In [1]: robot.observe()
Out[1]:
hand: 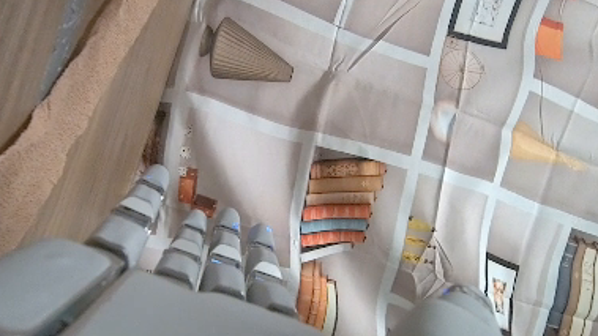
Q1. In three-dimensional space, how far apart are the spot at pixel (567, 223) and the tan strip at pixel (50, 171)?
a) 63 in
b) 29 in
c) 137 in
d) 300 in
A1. b

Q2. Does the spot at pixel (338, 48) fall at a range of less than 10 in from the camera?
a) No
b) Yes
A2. a

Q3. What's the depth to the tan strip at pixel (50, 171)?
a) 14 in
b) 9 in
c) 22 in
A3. b

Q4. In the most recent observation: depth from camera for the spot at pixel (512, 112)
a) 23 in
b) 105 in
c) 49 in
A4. a

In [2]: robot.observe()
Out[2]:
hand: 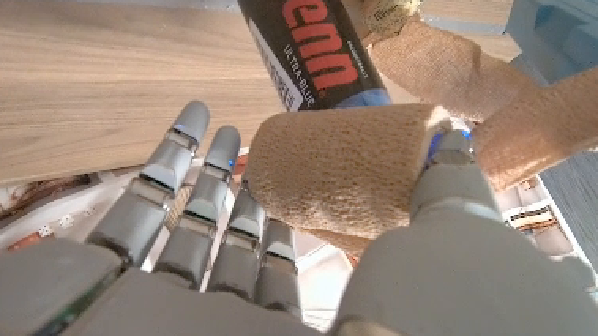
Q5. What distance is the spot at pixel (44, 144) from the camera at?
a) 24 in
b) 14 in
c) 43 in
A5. b

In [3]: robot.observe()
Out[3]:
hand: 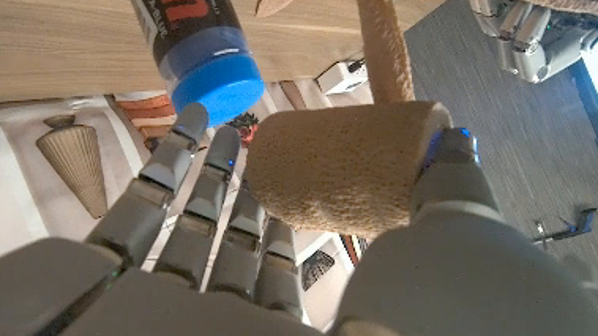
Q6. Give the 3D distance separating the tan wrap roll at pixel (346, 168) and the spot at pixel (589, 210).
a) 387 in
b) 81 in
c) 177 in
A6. b

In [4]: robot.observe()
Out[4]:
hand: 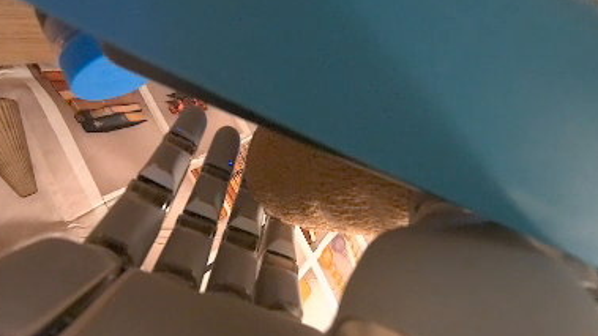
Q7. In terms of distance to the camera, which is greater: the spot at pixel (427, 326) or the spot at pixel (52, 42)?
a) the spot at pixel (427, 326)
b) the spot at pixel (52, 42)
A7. b

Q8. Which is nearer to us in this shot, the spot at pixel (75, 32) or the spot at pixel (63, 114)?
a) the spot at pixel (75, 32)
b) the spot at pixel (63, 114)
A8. a

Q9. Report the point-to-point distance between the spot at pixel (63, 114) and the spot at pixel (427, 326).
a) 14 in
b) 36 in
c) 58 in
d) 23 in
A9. d

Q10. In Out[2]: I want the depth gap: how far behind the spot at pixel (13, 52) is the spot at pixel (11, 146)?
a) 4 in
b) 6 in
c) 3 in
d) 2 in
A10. c

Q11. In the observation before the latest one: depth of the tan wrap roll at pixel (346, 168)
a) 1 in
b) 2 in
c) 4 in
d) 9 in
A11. c

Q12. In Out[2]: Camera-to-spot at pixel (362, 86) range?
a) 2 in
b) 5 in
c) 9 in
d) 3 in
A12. c

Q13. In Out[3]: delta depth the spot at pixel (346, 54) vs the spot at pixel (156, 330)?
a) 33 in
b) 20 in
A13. a

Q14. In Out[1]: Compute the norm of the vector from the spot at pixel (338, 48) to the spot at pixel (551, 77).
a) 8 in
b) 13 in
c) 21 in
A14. b

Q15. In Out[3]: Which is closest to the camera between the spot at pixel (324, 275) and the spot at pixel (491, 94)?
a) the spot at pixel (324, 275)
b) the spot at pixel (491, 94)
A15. a

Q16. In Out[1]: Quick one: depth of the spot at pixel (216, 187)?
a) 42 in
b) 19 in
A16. b

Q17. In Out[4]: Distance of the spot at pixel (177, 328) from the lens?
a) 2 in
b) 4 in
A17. a

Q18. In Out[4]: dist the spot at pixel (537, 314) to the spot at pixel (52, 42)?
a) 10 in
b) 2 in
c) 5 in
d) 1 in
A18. a

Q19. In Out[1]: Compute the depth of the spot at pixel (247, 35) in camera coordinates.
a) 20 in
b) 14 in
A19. a

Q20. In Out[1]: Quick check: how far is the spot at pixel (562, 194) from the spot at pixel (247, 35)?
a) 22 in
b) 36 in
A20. a

